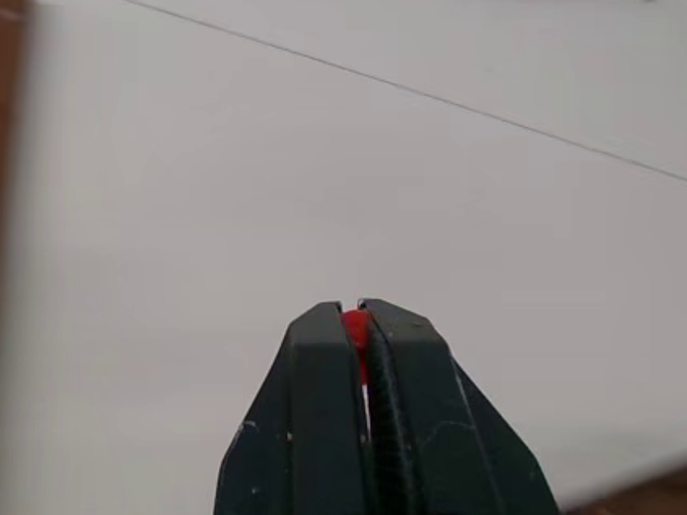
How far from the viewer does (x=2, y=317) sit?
5.83 inches

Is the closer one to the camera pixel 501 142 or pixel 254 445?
pixel 254 445

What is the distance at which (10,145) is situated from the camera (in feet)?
0.616

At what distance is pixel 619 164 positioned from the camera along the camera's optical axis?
0.924 ft

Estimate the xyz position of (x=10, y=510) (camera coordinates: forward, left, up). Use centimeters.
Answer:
(12.1, 6.7, -5.1)

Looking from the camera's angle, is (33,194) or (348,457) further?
(33,194)

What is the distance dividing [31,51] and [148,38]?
0.047 meters

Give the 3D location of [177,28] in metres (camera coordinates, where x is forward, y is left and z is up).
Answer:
(0.264, 0.070, 0.097)

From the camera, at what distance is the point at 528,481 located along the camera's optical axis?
6.4cm

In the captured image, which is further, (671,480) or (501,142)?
(501,142)

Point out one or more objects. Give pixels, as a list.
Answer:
- red pushpin (356, 335)

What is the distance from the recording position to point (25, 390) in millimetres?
137

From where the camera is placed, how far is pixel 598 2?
1.332 ft

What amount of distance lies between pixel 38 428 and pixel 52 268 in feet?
0.152

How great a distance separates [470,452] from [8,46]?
216mm

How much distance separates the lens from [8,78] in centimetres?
20.1

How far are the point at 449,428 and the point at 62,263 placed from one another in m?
0.131

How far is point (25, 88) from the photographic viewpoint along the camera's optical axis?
0.210 m
